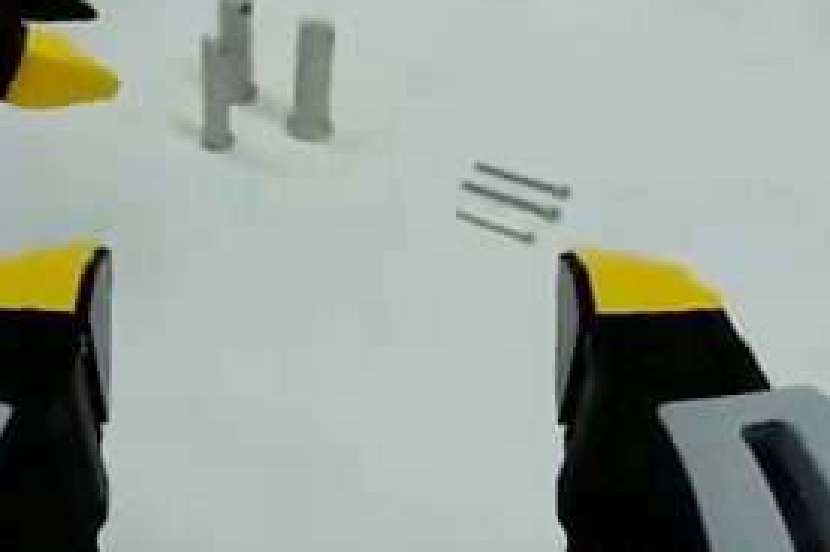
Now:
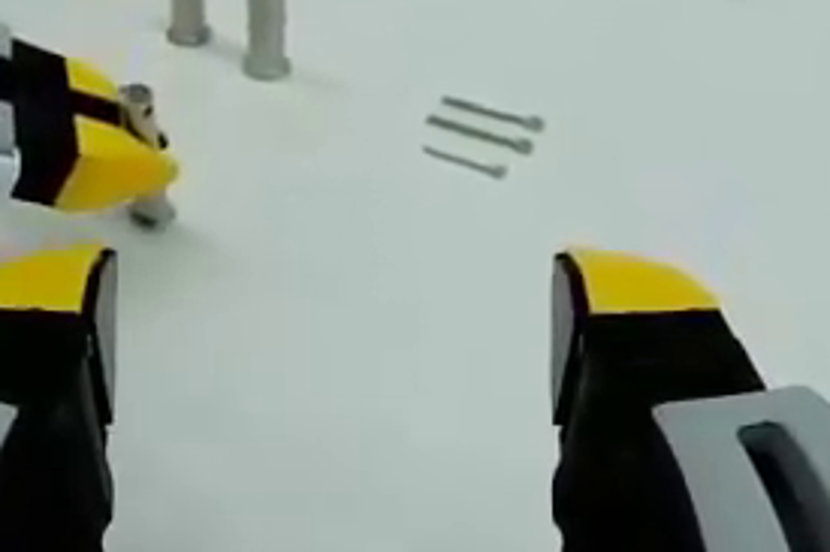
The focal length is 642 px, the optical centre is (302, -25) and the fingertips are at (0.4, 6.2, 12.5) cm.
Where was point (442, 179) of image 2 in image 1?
[474, 244]
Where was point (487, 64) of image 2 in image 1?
[518, 126]
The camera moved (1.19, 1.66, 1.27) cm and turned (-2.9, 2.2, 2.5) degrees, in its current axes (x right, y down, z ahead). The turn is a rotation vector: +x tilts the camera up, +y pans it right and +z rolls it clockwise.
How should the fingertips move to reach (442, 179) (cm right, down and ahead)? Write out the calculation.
Same point in image 1: (474, 244)
Lens distortion: too large to triangulate
Depth by eye: about 26.2 cm
Right of the camera: about 6.0 cm
Down from the camera: about 8.8 cm
Offset = (right, down, depth) - fingertips = (6.0, 8.8, 26.2) - (0.4, 6.2, 12.5) = (5.6, 2.6, 13.7) cm
Between the fingers? no
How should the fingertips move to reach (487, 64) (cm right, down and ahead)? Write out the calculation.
Same point in image 1: (518, 126)
Lens distortion: too large to triangulate
Depth by eye: about 34.5 cm
Right of the camera: about 10.3 cm
Down from the camera: about 5.0 cm
Offset = (right, down, depth) - fingertips = (10.3, 5.0, 34.5) - (0.4, 6.2, 12.5) = (9.9, -1.2, 22.0) cm
Between the fingers? no
